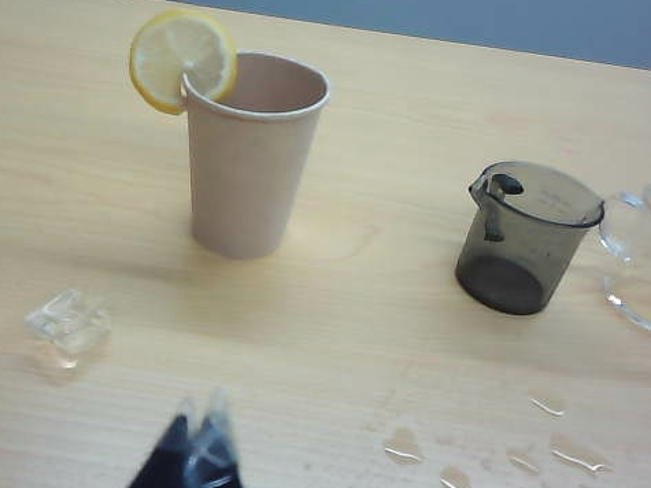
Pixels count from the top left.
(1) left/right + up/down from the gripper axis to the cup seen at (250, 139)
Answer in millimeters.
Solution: right by 5 millimeters, down by 37 millimeters
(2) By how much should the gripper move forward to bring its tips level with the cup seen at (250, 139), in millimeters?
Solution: 196 millimeters
